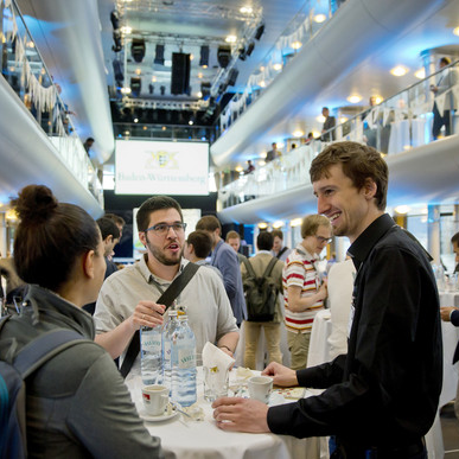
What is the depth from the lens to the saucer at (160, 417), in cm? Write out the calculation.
Opposite edges: (141, 418), (179, 414)
Actual size across the view ≈ 13.4 cm
Size in pixels = sqrt((179 - 141)^2 + (418 - 414)^2) = 38 px
Focal length ≈ 470 px
Distance = focal length * actual size / size in pixels = 470 * 13.4 / 38 = 165.7 cm
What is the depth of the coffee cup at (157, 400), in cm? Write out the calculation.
Opposite edges: (155, 384), (155, 417)
Actual size across the view ≈ 11.9 cm
Size in pixels = 417 - 384 = 33 px
Distance = focal length * actual size / size in pixels = 470 * 11.9 / 33 = 169.5 cm
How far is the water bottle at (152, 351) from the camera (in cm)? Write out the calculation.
Opposite edges: (151, 328), (150, 384)
Actual size across the view ≈ 25.7 cm
Size in pixels = sqrt((151 - 150)^2 + (384 - 328)^2) = 56 px
Distance = focal length * actual size / size in pixels = 470 * 25.7 / 56 = 215.7 cm
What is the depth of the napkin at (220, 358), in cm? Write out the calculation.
Opposite edges: (202, 349), (231, 368)
Actual size across the view ≈ 13.9 cm
Size in pixels = sqrt((231 - 202)^2 + (368 - 349)^2) = 35 px
Distance = focal length * actual size / size in pixels = 470 * 13.9 / 35 = 186.7 cm
